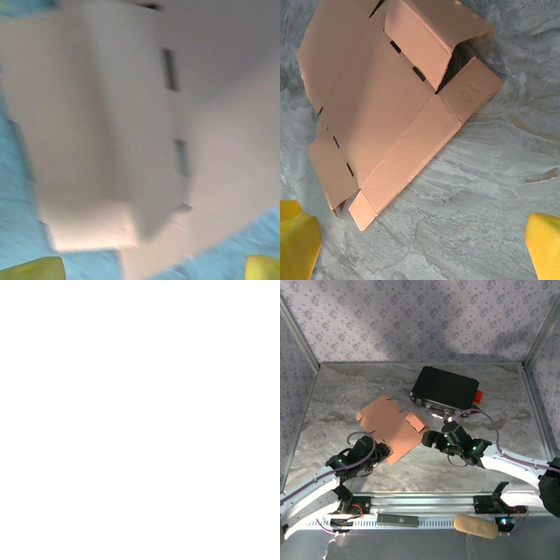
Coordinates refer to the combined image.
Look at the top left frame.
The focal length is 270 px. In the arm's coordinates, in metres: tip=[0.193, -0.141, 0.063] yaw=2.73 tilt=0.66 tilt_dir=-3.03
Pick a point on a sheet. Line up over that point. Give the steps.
Sheet: at (166, 118)
Going straight down, the gripper lands at: (113, 240)
Gap right in the image ≈ 0.034 m
Gap up in the image ≈ 0.053 m
Image right, in the arm's axes = (cos(yaw), sin(yaw)) = (cos(2.73), sin(2.73)) = (-0.916, 0.400)
Image up, in the arm's axes = (-sin(yaw), cos(yaw)) = (-0.400, -0.916)
Move = gap right × image right + gap up × image up = 0.034 × (-0.916, 0.400) + 0.053 × (-0.400, -0.916) = (-0.052, -0.035) m
Target = tip + move = (0.193, -0.141) + (-0.052, -0.035) = (0.141, -0.176) m
Length of the move = √((-0.052)² + (-0.035)²) = 0.063 m
Lined up to begin with (within 0.02 m)? 0.063 ≥ 0.02, so no
